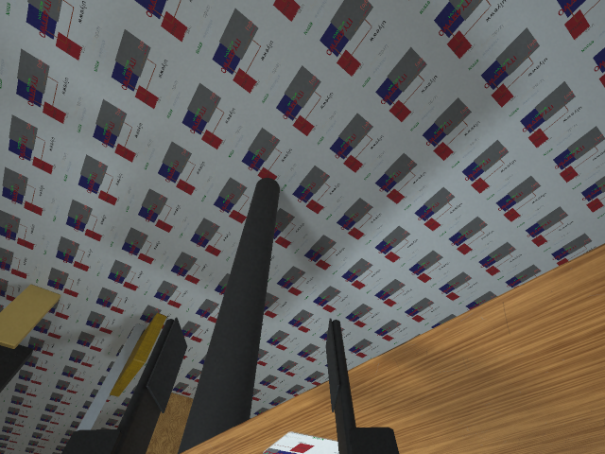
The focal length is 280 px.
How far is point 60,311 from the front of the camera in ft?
4.667

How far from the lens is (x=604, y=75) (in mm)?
816

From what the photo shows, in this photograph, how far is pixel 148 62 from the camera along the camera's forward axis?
31.16 inches

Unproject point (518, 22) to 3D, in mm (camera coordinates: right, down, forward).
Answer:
(580, -550, 742)

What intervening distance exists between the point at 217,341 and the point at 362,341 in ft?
4.287

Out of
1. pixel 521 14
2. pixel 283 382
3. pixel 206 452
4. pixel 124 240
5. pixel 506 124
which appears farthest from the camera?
pixel 283 382

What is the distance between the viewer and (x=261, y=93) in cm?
83.9

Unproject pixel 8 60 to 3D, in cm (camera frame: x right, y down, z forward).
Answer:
(-83.4, -47.4, 78.6)

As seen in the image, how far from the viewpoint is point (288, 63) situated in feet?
2.608

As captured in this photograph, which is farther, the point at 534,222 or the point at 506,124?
the point at 534,222

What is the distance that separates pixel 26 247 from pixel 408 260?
1651 mm

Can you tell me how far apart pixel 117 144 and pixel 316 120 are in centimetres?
66.7

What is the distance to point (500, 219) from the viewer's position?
1.110 m

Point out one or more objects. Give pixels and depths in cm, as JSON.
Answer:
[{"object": "card", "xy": [302, 445], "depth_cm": 22.7}]

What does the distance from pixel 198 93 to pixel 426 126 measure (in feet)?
2.376

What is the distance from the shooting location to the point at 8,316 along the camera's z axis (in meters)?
1.177

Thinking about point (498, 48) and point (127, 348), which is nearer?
point (498, 48)

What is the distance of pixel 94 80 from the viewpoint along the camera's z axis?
2.681 ft
